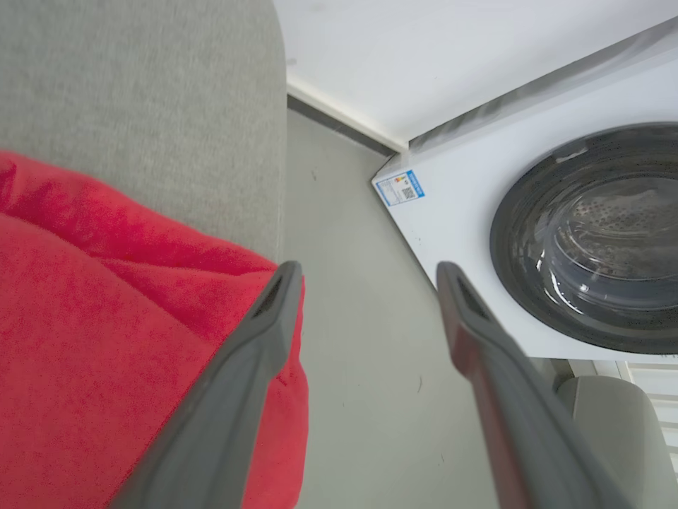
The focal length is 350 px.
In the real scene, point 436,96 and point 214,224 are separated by 0.61 metres, point to point.
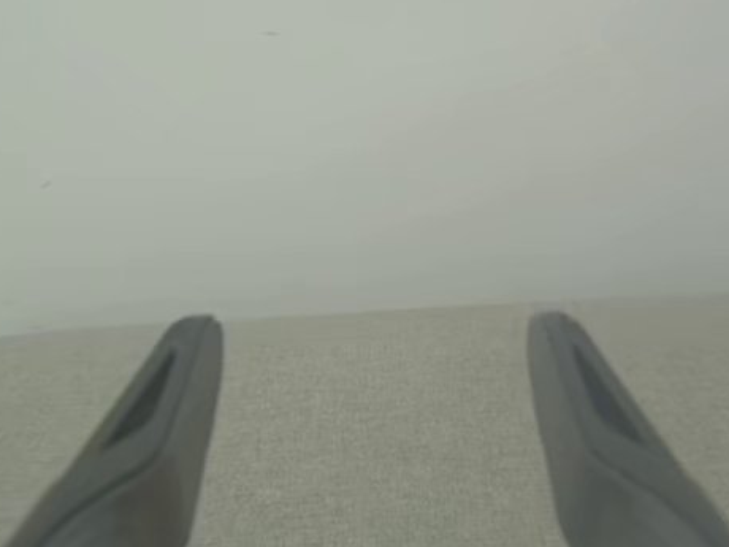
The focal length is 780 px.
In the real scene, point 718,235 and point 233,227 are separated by 0.44 metres, point to point.
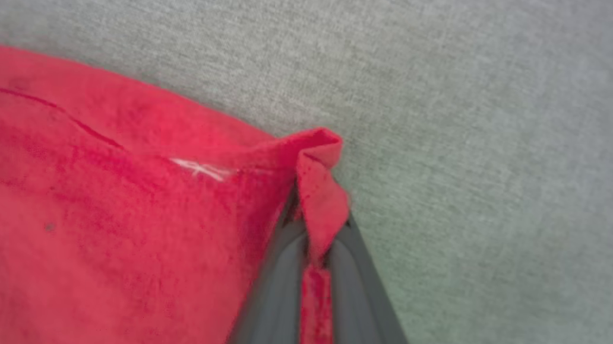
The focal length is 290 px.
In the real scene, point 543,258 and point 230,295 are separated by 0.12 metres, point to point.
